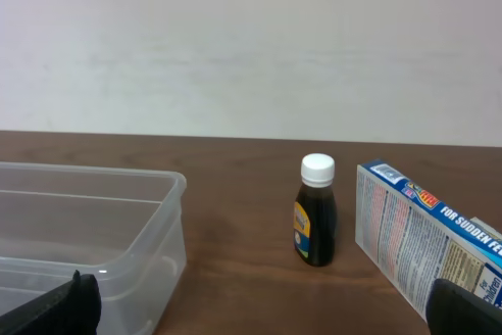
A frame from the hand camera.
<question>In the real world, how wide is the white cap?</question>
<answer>roughly 1.1 inches</answer>
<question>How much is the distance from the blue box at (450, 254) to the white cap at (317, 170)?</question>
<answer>roughly 4.7 inches</answer>
